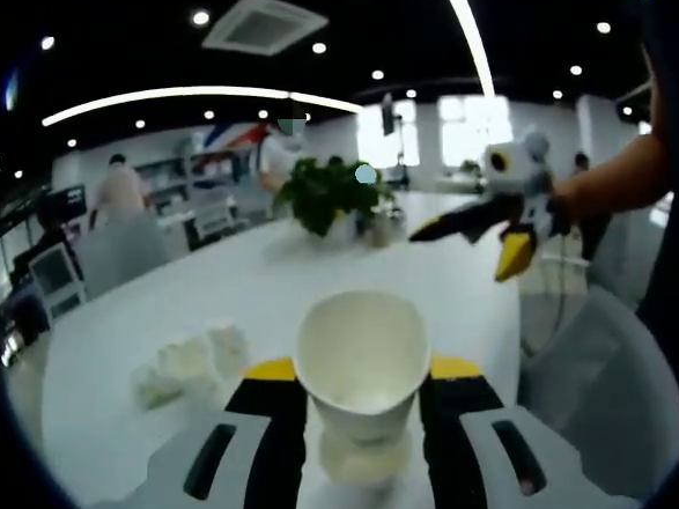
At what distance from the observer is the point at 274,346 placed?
38.3 centimetres

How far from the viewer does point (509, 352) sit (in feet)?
0.923

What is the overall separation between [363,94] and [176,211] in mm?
4588

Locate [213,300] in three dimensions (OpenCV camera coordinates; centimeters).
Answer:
(-31.7, 11.4, 55.3)

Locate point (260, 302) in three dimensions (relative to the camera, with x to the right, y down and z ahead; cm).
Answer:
(-17.7, 10.7, 52.5)

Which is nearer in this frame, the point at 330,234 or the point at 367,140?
the point at 330,234

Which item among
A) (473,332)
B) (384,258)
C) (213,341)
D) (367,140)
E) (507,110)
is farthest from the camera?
(367,140)

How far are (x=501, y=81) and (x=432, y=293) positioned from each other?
189.99 inches

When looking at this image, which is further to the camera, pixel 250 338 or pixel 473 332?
pixel 250 338

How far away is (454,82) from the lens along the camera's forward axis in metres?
3.457

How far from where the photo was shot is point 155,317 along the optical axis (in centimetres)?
48.0

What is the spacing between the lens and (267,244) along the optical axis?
94.4 cm

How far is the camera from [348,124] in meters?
5.899

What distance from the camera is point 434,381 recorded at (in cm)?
7.4

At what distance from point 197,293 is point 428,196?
155.0cm

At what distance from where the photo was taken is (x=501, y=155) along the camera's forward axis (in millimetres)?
227

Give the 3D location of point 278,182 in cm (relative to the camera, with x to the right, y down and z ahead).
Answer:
(-38.8, -45.1, 146.8)

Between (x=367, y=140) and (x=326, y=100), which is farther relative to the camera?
(x=367, y=140)

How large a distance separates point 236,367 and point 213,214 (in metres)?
2.714

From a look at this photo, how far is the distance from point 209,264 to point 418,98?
575.9 centimetres

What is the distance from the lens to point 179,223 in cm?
231.6

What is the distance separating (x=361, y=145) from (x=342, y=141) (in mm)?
584

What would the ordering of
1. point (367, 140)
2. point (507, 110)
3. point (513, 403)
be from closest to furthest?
point (513, 403) → point (507, 110) → point (367, 140)
